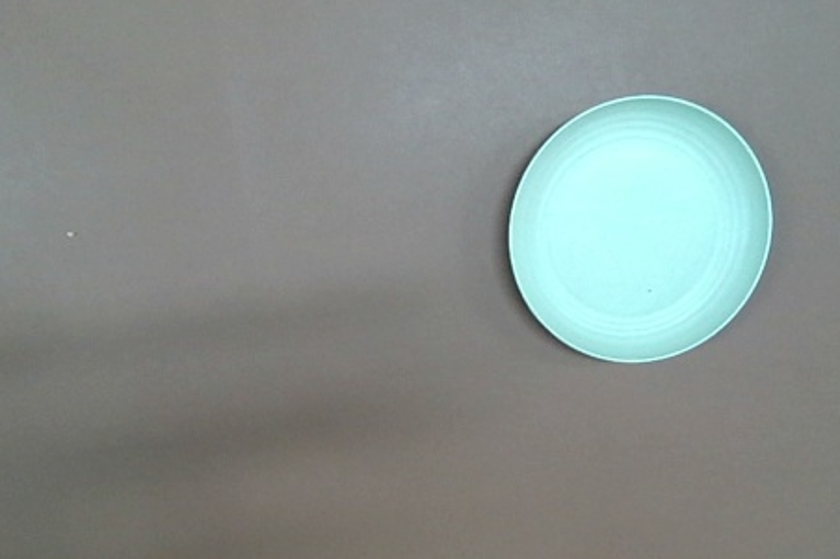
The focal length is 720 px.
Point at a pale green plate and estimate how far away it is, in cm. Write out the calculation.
Location: (642, 207)
Endpoints: (641, 97), (641, 361)
Size in pixels = 361 - 97 = 264 px
Actual size ≈ 22.5 cm
Distance from the camera = focal length · actual size / size in pixels = 720 · 22.5 / 264 = 61.4 cm
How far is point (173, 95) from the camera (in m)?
0.594
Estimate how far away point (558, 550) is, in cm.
69.7
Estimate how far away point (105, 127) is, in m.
0.599
